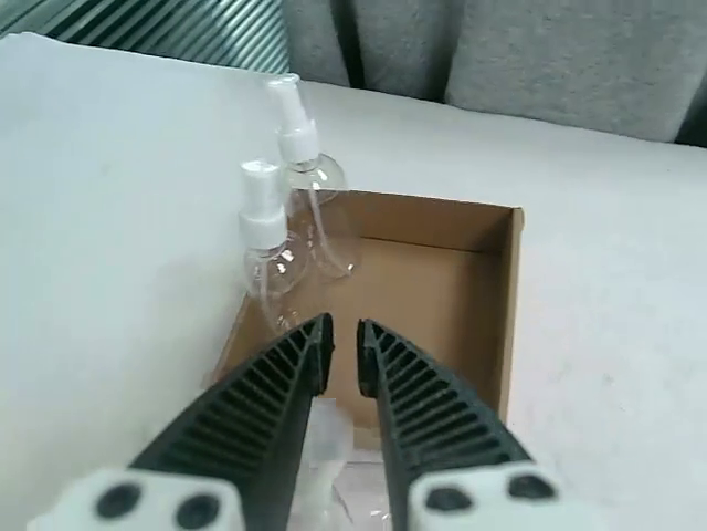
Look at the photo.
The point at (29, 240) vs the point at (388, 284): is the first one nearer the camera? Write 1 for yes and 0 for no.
0
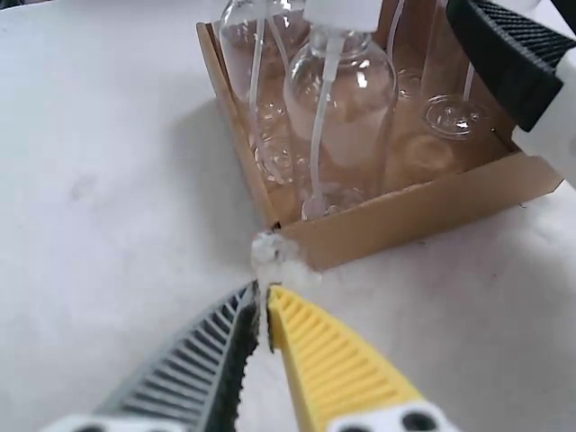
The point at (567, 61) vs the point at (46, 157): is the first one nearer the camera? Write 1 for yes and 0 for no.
1
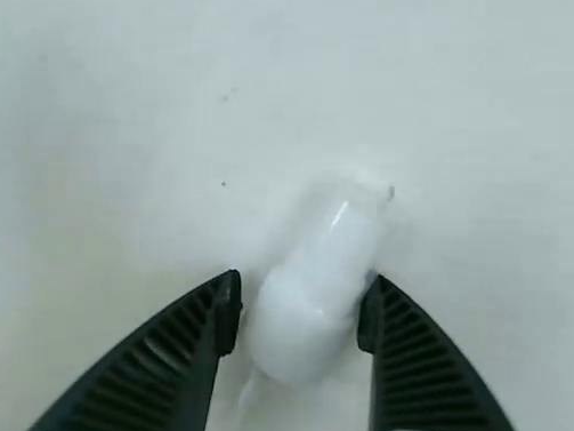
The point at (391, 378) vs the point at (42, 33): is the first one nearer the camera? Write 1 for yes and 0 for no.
1
